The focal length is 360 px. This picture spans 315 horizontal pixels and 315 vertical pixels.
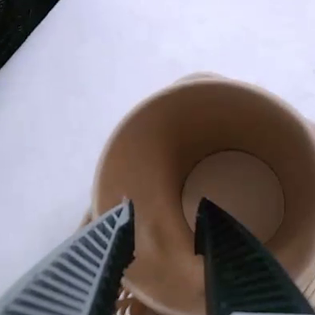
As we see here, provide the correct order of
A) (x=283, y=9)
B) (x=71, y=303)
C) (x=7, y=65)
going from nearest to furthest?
(x=71, y=303) → (x=283, y=9) → (x=7, y=65)

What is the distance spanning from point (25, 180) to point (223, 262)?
275 mm

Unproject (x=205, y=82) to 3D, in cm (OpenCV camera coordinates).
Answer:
(1.7, -2.7, 13.0)

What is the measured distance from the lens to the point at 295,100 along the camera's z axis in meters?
0.282

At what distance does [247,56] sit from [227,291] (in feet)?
0.810

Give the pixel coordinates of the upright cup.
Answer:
[234,186]

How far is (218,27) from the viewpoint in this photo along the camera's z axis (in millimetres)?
314

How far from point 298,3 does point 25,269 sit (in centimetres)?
32.0

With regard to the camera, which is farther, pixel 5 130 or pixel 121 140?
pixel 5 130

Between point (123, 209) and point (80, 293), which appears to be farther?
point (123, 209)

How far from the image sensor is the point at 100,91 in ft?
1.102

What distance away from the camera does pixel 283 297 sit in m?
0.087

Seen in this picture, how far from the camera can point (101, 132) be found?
12.83 inches

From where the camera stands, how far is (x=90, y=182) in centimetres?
31.8

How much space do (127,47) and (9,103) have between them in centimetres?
13.2

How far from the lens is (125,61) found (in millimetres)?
335

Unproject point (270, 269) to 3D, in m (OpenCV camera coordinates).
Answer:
(0.030, 0.029, 0.097)

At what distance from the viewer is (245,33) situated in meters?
0.306
